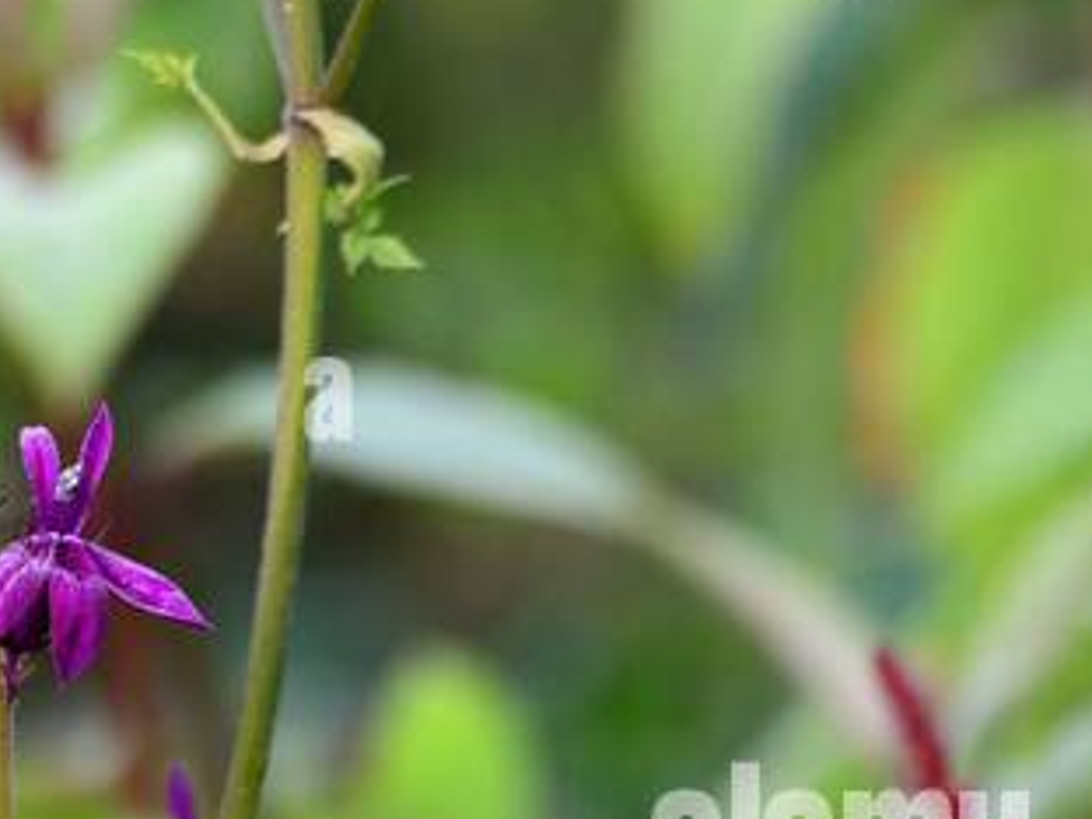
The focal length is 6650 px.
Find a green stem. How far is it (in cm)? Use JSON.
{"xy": [271, 519], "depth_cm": 73.0}
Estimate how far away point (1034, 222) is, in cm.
126.5
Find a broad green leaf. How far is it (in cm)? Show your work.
Location: (565, 502)
Endpoints: (246, 365), (869, 638)
Apparent span = √((869 − 246)² + (638 − 365)²) = 680 px
Actual span ≈ 11.2 cm
Depth = focal length × actual span / apparent span = 6650 × 11.2 / 680 = 109.5 cm
